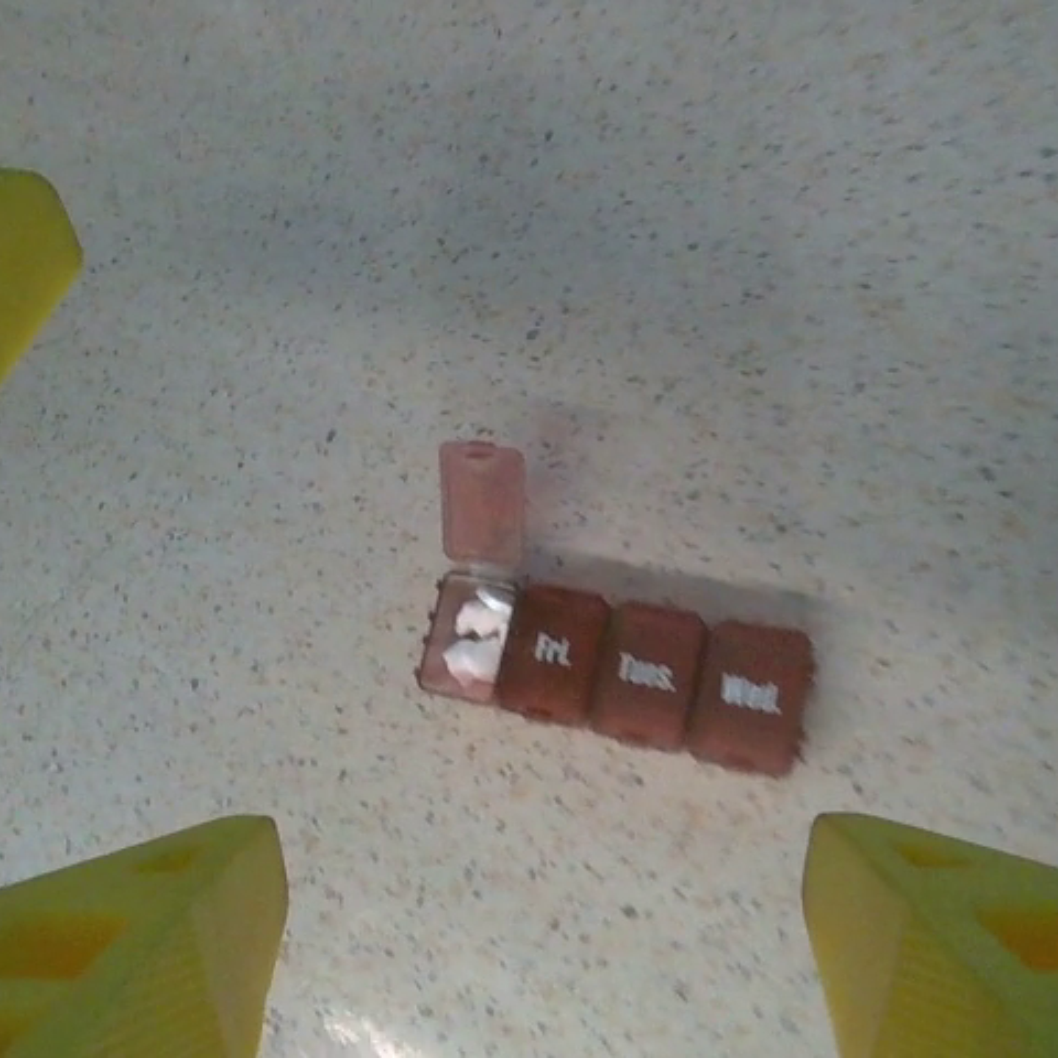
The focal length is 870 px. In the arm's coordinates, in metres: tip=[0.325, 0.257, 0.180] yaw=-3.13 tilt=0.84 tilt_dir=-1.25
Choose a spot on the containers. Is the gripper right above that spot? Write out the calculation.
Containers: pixel (657, 668)
Going straight down, the gripper lands at: (734, 839)
Gap right in the image: about -0.014 m
Gap up in the image: about 0.045 m
Image right, in the arm's axes = (cos(yaw), sin(yaw)) = (cos(-3.13), sin(-3.13)) = (-1.000, -0.012)
Image up, in the arm's axes = (-sin(yaw), cos(yaw)) = (0.012, -1.000)
Move = gap right * image right + gap up * image up = -0.014 * (-1.000, -0.012) + 0.045 * (0.012, -1.000) = (0.015, -0.045) m
Target = tip + move = (0.325, 0.257) + (0.015, -0.045) = (0.340, 0.212) m
Length of the move = sqrt(0.015^2 + (-0.045)^2) = 0.047 m
Lined up (within 0.02 m)? 0.047 >= 0.02, so no
